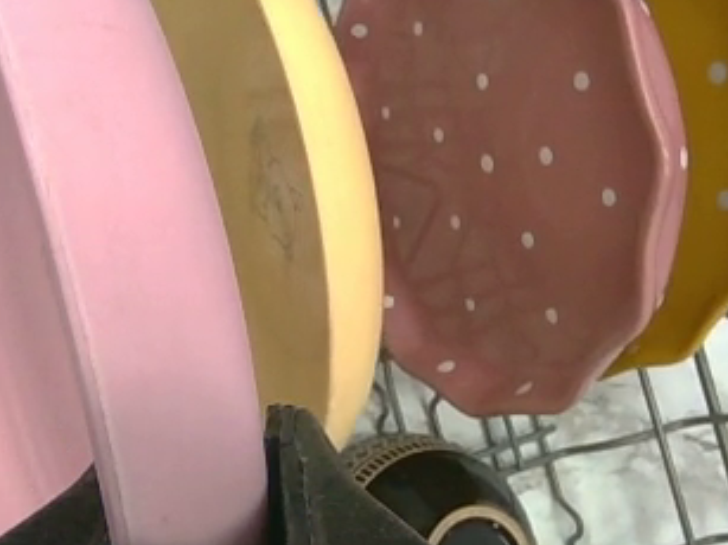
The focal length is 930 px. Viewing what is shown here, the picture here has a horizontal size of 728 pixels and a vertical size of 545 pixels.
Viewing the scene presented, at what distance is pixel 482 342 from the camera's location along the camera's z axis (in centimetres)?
38.5

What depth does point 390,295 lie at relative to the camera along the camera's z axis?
429 millimetres

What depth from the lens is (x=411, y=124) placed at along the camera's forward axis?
15.90 inches

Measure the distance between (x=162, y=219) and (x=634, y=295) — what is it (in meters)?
0.232

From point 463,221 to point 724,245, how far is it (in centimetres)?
9.7

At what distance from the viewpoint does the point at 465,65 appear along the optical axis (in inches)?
14.47

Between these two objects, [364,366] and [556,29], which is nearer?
[364,366]

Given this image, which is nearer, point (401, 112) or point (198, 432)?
point (198, 432)

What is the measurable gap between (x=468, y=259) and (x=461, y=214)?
1.9 cm

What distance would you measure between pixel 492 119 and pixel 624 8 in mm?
87

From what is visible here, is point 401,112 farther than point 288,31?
Yes

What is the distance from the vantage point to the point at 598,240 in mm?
320

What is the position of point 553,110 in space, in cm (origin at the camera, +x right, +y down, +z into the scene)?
(6.5, -5.6, 33.2)

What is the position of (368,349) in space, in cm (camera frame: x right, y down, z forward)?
(0.1, 2.1, 25.0)

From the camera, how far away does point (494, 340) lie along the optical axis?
37.9 centimetres

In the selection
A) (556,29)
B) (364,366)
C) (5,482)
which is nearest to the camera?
(5,482)

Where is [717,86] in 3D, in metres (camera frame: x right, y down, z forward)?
(0.124, -0.066, 0.344)

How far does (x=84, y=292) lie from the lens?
8.2 centimetres

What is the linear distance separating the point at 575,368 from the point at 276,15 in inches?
6.66

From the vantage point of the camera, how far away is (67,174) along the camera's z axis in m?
0.083

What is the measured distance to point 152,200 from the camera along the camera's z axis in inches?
3.58

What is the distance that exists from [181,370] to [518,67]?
0.903ft

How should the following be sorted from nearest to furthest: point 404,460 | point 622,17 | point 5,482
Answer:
point 5,482 < point 622,17 < point 404,460
